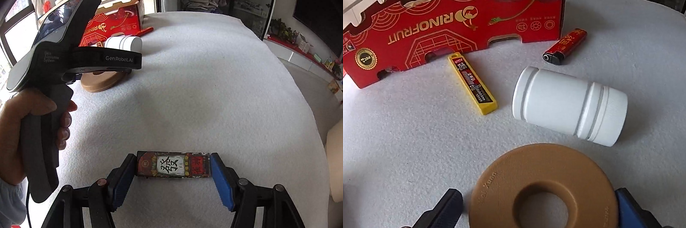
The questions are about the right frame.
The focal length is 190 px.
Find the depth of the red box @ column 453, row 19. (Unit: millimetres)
151 millimetres
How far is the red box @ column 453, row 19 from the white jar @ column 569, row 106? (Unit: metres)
0.150 metres
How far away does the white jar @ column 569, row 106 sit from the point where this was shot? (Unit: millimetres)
104 millimetres
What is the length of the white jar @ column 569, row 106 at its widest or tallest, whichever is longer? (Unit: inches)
2.6 inches
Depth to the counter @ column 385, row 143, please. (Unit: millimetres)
133 millimetres
